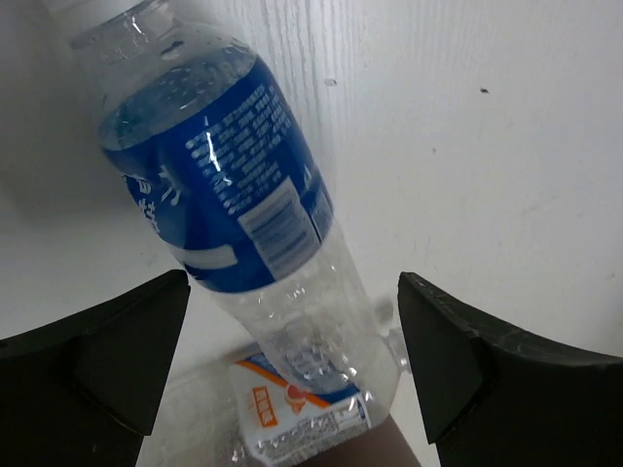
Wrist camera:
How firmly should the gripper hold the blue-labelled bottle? Gently, to avoid crushing it
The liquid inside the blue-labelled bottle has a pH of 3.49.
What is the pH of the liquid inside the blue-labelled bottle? The liquid has a pH of 3.49.
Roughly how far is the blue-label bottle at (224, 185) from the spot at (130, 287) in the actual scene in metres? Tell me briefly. approx 0.119m
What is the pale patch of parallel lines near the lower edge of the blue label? A barcode
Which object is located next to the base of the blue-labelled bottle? A bottle with an orange, white and blue label
